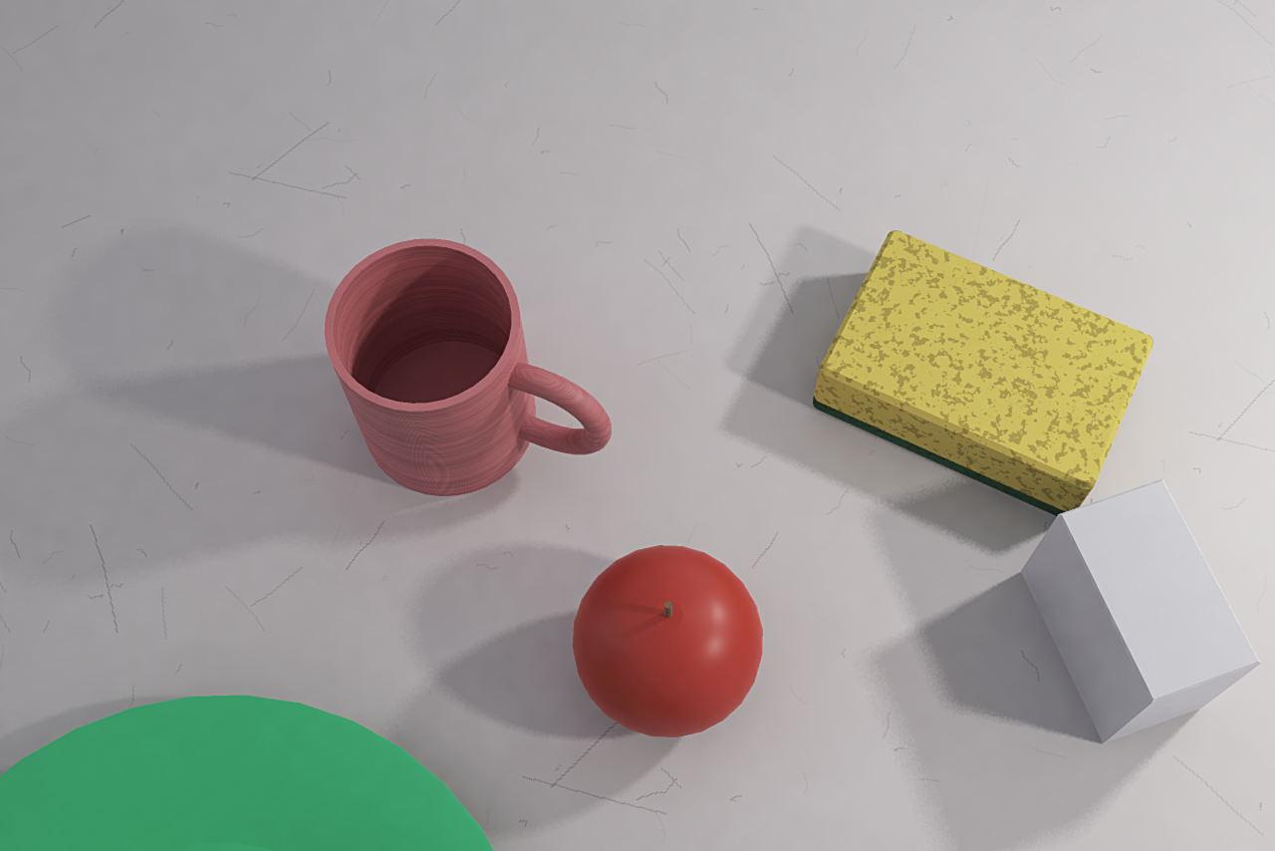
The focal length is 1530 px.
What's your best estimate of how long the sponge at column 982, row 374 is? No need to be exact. 11 cm
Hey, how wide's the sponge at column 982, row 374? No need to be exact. 8 cm
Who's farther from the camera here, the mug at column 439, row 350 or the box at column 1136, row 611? The mug
